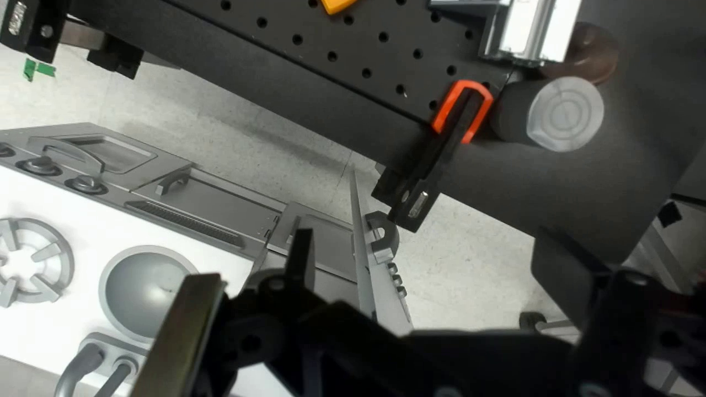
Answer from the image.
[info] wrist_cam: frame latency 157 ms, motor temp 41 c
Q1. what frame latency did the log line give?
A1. the frame latency was 157 ms.

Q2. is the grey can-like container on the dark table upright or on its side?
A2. it's standing upright.

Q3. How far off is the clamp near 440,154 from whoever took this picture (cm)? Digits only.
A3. 27.9

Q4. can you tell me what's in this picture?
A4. it's a view from above of a dark table with a perforated board, an orange and black clamp and a grey container, next to a white and grey play-kitchen-style unit with a burner and a small round sink.

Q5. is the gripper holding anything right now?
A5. it doesn't look like it's holding anything.

